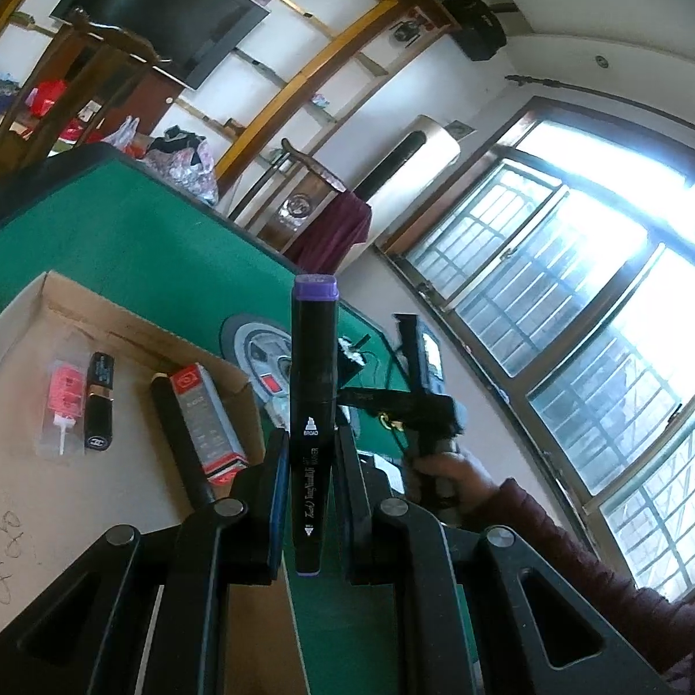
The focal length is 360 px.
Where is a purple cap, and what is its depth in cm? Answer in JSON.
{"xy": [316, 290], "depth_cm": 9.2}
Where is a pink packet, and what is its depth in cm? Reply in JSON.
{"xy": [66, 404], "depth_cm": 17.7}
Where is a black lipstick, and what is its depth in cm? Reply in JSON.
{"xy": [101, 400], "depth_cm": 19.6}
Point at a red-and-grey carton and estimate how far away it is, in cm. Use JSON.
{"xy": [206, 420], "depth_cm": 24.0}
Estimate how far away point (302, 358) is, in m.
0.098
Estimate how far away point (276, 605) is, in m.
0.167
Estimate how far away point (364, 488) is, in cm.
8.6
